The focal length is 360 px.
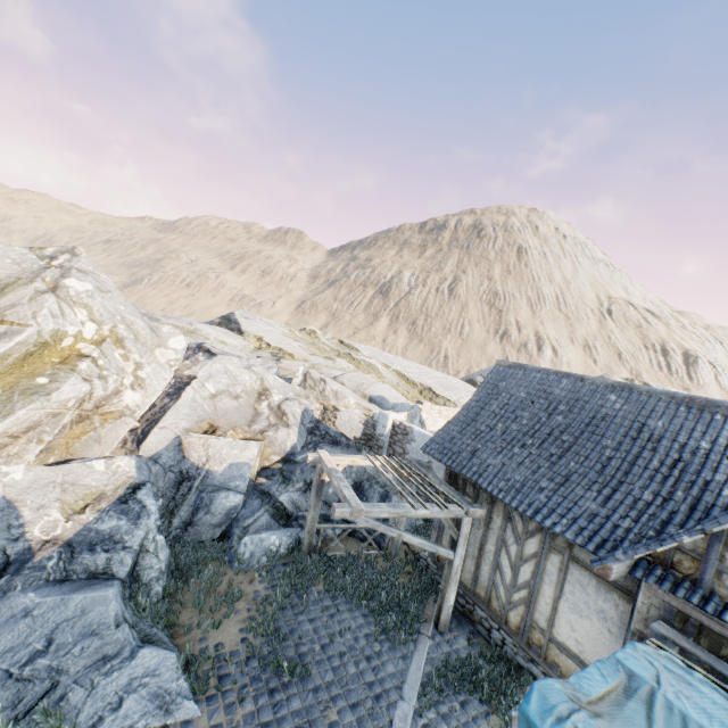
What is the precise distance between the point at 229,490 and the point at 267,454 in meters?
2.19

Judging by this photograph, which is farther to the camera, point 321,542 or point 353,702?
point 321,542

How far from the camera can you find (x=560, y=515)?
24.0ft

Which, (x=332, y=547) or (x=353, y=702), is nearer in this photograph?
(x=353, y=702)

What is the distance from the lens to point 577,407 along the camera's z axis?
29.5ft

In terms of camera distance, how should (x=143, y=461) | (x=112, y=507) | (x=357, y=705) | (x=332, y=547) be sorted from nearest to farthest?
(x=357, y=705), (x=112, y=507), (x=143, y=461), (x=332, y=547)

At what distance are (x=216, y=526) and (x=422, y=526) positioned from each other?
680 cm

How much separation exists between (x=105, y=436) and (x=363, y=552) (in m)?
8.21

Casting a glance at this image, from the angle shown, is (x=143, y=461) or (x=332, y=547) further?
(x=332, y=547)

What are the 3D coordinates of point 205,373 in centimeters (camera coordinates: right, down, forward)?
(-587, 36, 1346)

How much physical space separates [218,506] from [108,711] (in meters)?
5.64

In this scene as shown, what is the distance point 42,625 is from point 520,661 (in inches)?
360

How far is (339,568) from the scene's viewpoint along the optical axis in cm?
980

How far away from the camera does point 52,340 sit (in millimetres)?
10250

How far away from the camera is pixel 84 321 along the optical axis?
36.4 ft

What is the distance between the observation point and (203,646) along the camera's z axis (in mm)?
7004

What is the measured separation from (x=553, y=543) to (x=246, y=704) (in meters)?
6.43

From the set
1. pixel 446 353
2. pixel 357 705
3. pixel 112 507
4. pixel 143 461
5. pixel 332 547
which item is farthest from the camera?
pixel 446 353

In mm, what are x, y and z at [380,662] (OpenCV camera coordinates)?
(334, 6053, 7379)

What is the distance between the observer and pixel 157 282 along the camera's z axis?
262 feet

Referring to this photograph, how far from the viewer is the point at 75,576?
721cm

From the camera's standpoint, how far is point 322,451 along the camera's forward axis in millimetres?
10070

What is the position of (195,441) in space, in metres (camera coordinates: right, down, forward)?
(-5.48, 2.53, 11.80)
